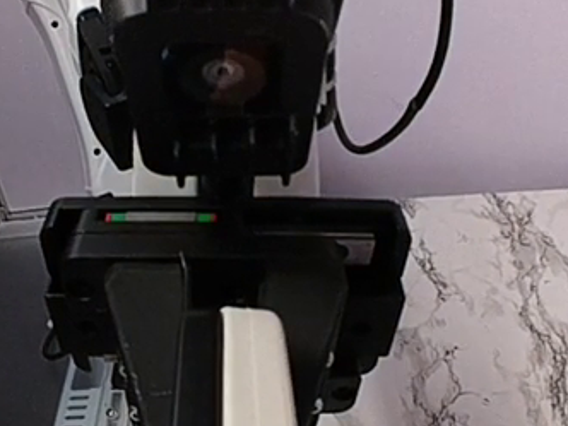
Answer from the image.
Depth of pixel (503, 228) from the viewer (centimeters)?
65.8
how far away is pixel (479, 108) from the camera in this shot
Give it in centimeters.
71.2
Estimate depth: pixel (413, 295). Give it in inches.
22.6
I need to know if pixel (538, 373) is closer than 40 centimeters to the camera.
no
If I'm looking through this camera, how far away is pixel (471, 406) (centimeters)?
45.7
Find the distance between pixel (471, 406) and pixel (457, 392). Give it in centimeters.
1.8
